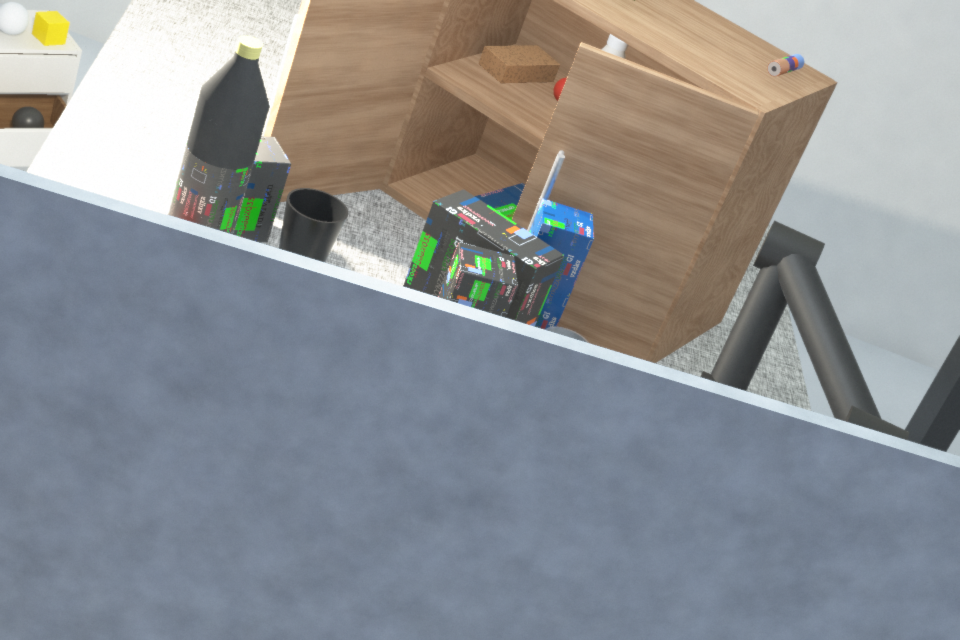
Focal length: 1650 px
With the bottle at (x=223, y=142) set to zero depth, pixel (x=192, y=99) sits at 48cm.
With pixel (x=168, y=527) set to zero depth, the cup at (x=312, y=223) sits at 48cm.
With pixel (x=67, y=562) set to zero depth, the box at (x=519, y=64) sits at 73cm.
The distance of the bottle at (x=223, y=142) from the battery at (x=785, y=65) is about 75cm.
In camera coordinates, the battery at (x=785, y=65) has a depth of 221cm.
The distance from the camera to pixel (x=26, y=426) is 159cm.
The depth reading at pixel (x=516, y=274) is 196cm.
